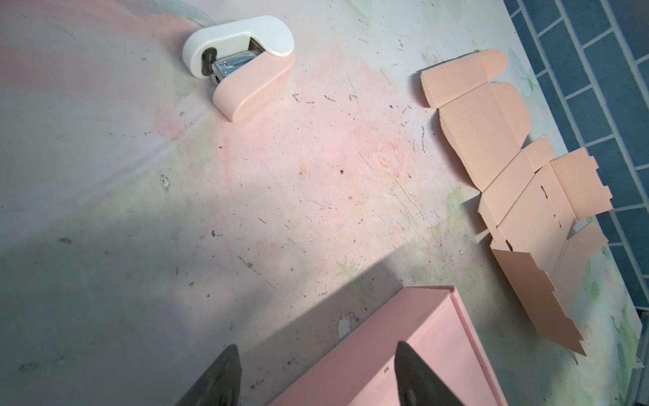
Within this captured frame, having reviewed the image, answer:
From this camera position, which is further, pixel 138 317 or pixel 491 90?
pixel 491 90

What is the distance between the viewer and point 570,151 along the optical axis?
0.457 metres

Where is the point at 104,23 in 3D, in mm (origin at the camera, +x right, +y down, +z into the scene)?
(-119, -105, 129)

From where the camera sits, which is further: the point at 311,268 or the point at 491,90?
the point at 491,90

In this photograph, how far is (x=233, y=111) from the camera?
13.3 cm

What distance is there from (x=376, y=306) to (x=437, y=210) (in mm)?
113

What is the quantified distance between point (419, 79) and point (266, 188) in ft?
0.724

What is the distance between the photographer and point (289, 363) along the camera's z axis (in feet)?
0.445

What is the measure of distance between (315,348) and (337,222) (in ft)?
0.262

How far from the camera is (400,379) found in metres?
0.084

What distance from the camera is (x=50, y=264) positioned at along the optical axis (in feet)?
0.331

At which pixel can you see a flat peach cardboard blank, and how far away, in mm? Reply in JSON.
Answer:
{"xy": [520, 196], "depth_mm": 296}

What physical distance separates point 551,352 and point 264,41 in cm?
40.6

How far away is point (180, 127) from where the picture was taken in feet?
0.444

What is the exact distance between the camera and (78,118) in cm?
11.6

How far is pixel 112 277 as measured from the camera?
0.109 m

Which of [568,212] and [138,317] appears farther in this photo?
[568,212]

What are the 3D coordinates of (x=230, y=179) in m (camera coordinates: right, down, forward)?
(-0.053, -0.024, 0.142)
